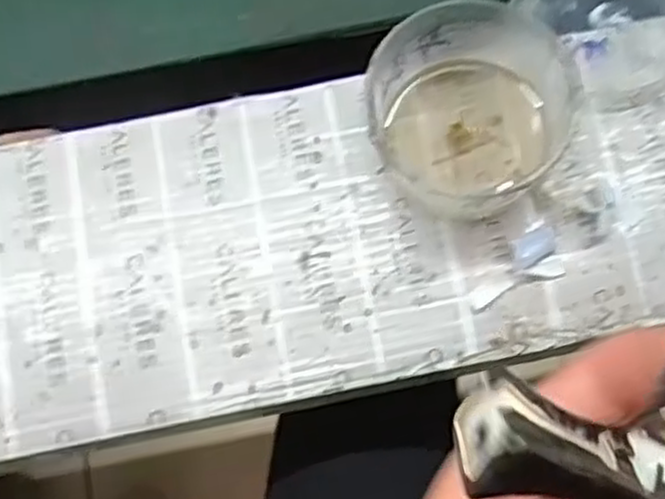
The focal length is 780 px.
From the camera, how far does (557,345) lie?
45.1 cm

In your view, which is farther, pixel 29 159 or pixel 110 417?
pixel 29 159

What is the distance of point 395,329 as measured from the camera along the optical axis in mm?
462

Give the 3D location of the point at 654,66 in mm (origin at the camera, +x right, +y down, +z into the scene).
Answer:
(206, -117, 487)

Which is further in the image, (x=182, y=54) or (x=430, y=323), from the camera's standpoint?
(x=182, y=54)

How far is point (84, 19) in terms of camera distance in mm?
563

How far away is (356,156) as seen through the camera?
49.3cm

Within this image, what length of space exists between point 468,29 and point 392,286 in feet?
0.527

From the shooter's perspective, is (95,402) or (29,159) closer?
(95,402)

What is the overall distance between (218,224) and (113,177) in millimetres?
75

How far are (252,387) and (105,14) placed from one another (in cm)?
28.6

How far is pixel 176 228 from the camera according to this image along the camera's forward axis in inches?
19.39

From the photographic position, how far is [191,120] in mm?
512

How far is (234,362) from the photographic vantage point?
466 millimetres

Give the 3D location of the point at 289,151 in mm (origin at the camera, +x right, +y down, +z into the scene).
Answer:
(-26, -62, 500)

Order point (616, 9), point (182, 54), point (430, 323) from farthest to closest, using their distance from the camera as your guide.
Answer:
point (182, 54)
point (616, 9)
point (430, 323)

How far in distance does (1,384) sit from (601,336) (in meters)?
0.358

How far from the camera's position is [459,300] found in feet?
1.507

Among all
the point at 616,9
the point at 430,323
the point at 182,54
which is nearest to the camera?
the point at 430,323

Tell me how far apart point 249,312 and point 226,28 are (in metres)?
0.209

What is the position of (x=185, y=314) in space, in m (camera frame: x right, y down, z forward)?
(-0.087, 0.039, 0.476)

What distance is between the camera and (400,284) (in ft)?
1.532

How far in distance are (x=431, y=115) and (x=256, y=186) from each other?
0.392ft
